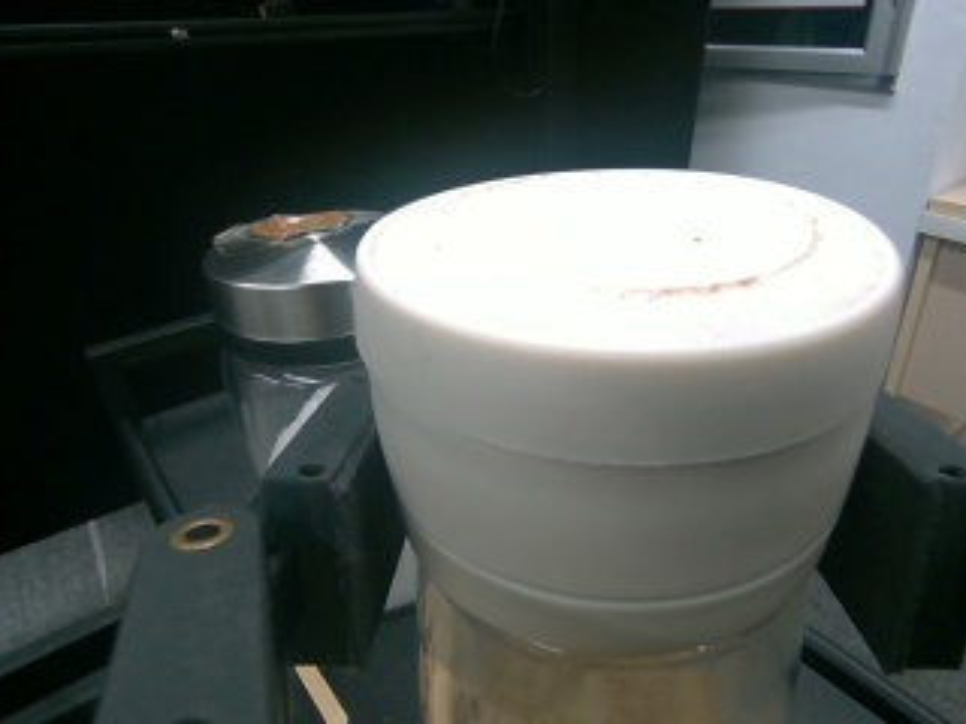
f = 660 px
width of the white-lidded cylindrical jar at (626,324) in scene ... 5.2 cm
